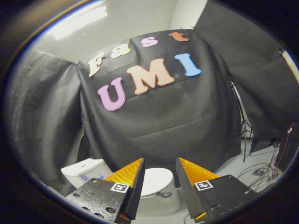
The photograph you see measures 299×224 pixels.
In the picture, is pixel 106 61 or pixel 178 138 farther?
pixel 106 61

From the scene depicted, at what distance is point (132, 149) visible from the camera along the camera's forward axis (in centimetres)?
78.5

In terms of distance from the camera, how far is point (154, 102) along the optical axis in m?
0.818

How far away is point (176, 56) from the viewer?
2.777ft

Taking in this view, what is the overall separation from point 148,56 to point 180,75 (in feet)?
1.453

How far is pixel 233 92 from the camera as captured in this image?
70.1 cm

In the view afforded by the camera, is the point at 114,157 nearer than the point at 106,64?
Yes

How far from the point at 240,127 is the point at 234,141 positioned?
17.1 centimetres

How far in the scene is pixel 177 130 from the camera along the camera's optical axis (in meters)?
0.742

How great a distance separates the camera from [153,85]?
0.843 metres

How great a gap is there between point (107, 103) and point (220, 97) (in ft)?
3.426

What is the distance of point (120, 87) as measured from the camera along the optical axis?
0.914 m

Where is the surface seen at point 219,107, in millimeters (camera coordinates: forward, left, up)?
(697, -581, 47)

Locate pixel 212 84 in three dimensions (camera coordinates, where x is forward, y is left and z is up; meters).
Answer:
(0.716, -0.539, 0.283)

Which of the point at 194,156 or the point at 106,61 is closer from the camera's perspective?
the point at 194,156

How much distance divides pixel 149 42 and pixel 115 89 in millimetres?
799

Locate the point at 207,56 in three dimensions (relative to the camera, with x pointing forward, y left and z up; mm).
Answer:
(763, -580, 685)

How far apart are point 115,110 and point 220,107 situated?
3.036 feet

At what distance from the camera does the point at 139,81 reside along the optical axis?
87.7 cm

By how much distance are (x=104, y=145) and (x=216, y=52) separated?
5.417ft

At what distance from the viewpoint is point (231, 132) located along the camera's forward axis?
66.7cm
